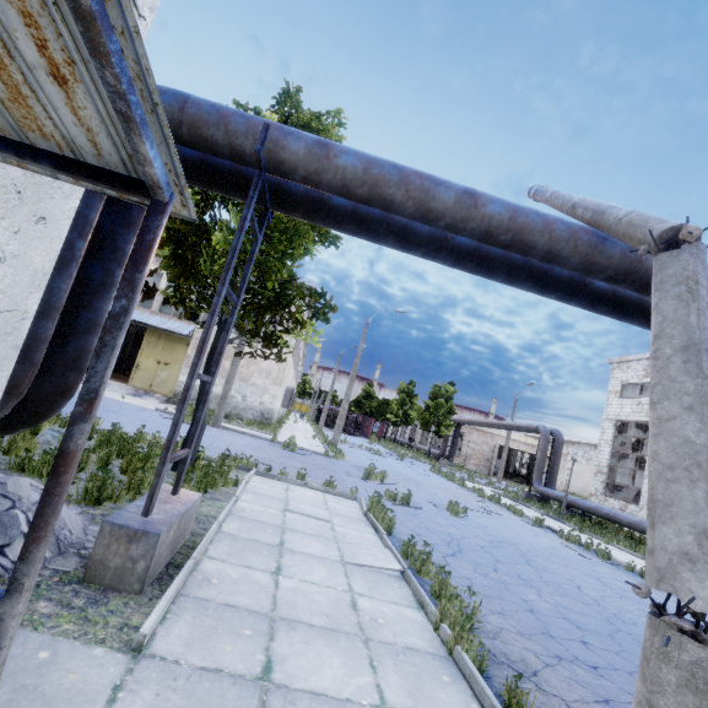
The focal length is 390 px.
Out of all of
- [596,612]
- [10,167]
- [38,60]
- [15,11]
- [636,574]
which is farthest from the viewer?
[636,574]

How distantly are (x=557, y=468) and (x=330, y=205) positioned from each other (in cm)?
2712

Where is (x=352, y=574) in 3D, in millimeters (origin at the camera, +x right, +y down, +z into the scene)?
(-33, 3255, 5752)

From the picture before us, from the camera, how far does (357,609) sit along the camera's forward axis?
4.75 meters

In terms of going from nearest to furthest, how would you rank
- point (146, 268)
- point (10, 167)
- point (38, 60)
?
point (38, 60) → point (146, 268) → point (10, 167)

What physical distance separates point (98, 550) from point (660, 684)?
462 cm

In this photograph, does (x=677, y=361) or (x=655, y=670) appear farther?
(x=677, y=361)

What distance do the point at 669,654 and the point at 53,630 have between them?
14.6 ft

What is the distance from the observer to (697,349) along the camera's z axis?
3.30m

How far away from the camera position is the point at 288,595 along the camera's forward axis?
4577 mm

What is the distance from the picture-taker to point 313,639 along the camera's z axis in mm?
3845

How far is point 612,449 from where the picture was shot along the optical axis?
27.0 meters

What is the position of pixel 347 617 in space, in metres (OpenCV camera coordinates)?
(-0.08, 3.03, 4.47)

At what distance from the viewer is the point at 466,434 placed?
46077 mm

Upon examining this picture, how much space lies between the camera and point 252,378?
25448mm

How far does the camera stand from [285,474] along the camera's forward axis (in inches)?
434

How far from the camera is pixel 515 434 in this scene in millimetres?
46597

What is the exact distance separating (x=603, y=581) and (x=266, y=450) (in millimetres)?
11590

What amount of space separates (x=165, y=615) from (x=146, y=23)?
5621 millimetres

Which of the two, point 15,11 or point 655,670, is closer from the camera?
point 15,11

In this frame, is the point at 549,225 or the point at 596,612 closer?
the point at 549,225

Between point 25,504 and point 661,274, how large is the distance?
675cm

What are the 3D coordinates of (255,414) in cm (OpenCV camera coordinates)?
(-643, 390, 2520)
